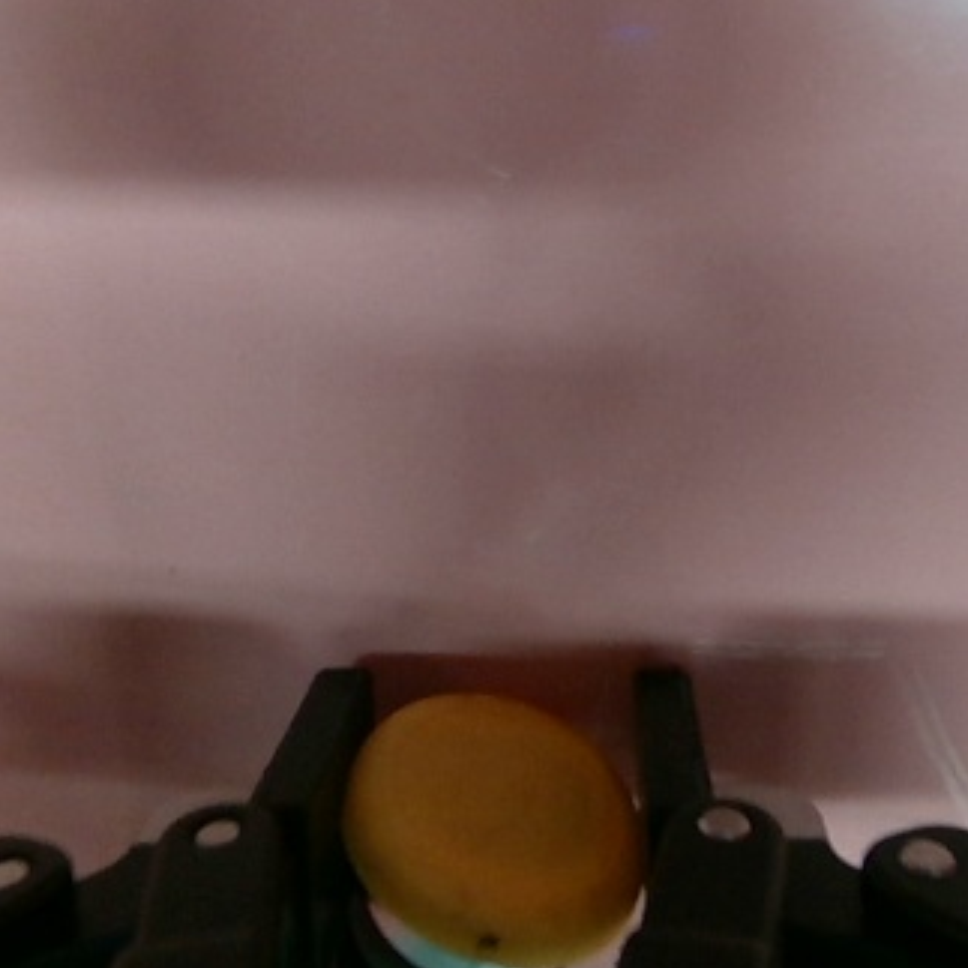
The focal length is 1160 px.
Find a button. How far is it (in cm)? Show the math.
Position in the image: (489, 831)
Edge pixels: (455, 954), (537, 707)
Span in the image = sqrt((537 - 455)^2 + (954 - 707)^2) = 260 px
Actual span: about 3.1 cm
Depth = focal length * actual span / span in the image = 1160 * 3.1 / 260 = 13.8 cm
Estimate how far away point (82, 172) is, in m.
0.140
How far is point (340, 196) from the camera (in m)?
0.139
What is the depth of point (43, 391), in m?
0.149
